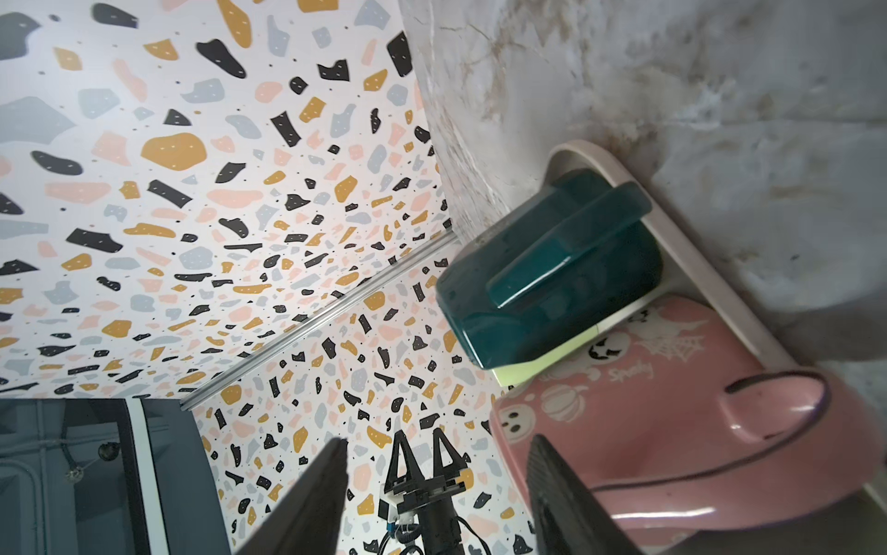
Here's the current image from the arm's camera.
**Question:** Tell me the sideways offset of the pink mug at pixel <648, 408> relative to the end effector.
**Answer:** Right by 0.091 m

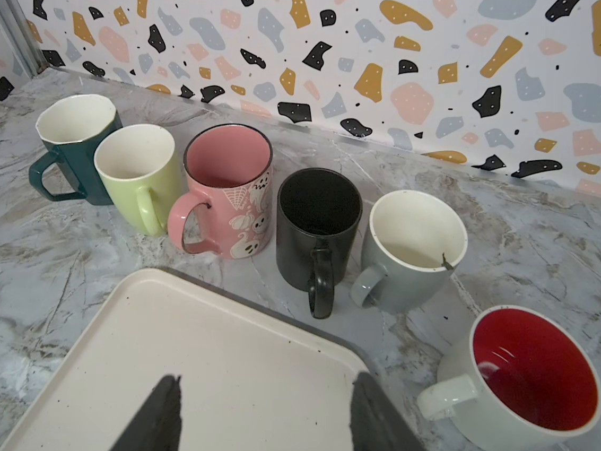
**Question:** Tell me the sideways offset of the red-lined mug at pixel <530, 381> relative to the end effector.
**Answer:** Right by 0.227 m

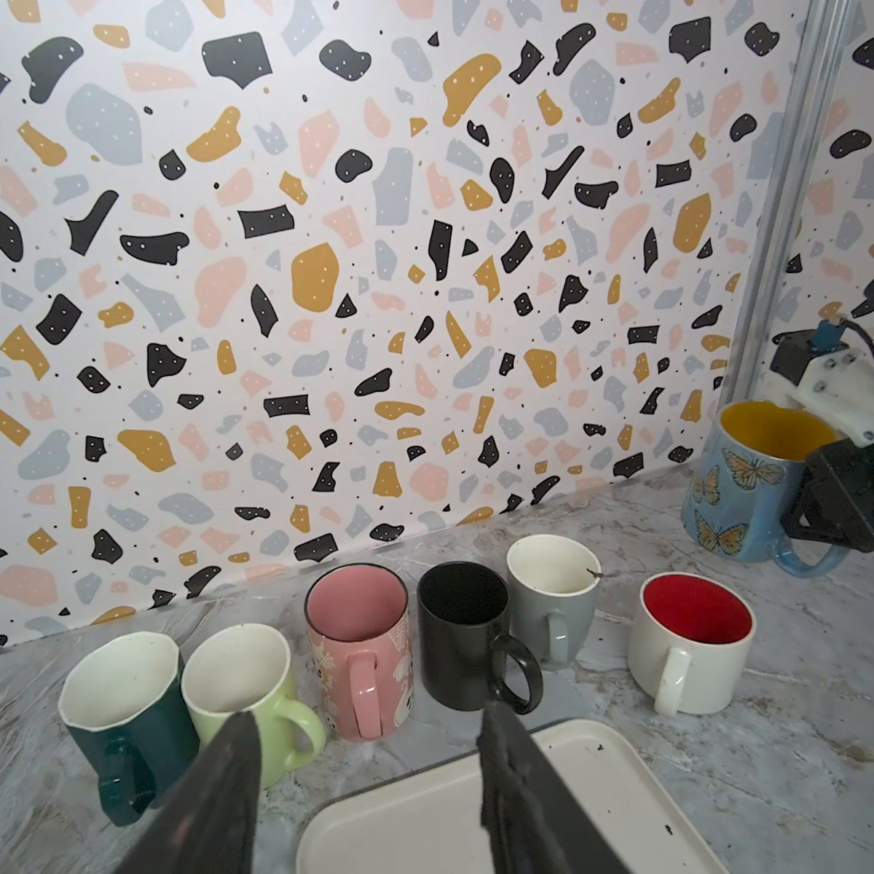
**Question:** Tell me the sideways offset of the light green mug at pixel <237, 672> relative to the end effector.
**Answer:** Left by 0.110 m

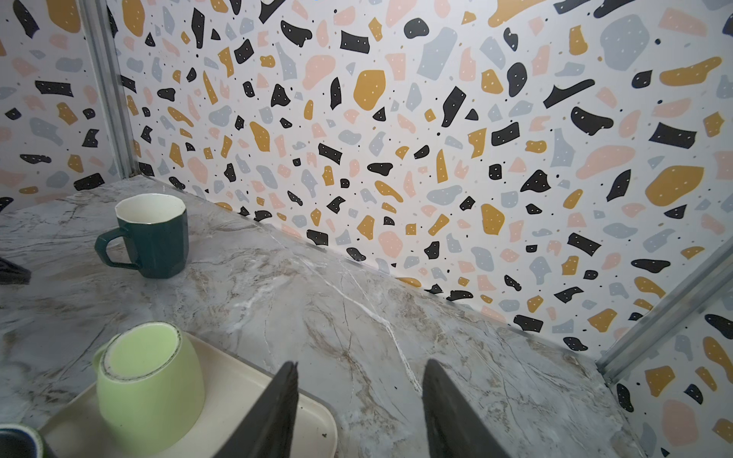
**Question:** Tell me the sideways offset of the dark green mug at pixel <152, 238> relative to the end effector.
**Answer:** Left by 0.295 m

